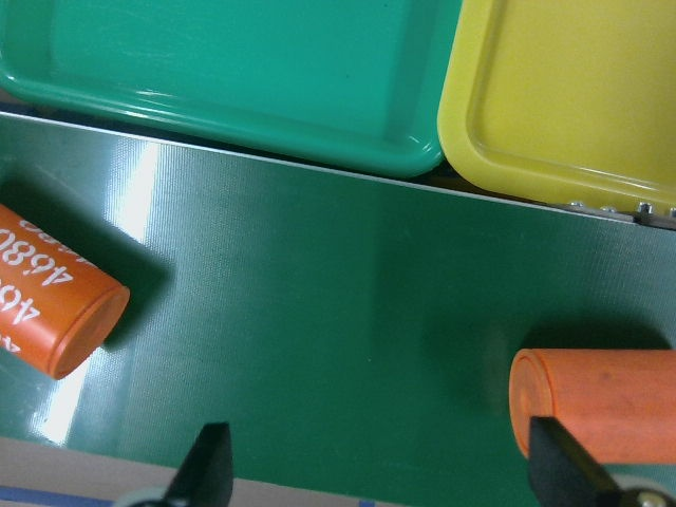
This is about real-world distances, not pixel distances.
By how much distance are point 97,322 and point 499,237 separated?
172mm

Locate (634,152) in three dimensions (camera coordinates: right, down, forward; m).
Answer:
(0.167, -0.057, 0.278)

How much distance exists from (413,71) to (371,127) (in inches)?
1.51

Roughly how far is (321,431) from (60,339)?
0.116m

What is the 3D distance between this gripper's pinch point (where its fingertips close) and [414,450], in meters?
0.078

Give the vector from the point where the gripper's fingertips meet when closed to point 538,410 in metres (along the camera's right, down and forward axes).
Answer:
(0.066, 0.004, 0.034)

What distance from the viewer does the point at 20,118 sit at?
21.2cm

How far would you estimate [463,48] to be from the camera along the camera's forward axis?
0.246 metres

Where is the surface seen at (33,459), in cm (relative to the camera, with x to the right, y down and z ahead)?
(-19.5, 13.1, 30.9)

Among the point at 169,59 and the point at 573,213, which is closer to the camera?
the point at 573,213

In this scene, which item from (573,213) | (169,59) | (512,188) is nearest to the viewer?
(573,213)

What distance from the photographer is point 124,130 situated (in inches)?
10.53

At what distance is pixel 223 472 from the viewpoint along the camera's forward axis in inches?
5.38

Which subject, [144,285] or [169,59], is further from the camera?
[169,59]

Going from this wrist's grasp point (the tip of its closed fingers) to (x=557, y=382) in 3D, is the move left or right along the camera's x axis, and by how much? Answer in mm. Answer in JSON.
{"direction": "right", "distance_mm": 71}

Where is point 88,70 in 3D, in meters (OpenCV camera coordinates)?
(-0.142, -0.103, 0.275)

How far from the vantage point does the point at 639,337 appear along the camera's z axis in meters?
0.221

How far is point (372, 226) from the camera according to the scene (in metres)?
0.216

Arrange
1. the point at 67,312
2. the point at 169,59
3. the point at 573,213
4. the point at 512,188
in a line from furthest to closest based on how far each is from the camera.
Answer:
the point at 169,59
the point at 512,188
the point at 573,213
the point at 67,312

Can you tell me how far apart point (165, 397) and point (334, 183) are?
4.91 inches

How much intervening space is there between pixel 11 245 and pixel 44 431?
0.093 m

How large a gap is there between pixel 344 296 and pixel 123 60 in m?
0.186

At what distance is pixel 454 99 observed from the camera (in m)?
0.249

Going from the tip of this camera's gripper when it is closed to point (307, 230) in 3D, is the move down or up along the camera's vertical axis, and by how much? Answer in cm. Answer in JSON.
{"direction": "up", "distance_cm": 6.8}

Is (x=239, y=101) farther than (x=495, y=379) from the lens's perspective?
Yes

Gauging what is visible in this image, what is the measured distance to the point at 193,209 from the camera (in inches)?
8.51

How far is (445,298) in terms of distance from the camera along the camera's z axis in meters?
0.219
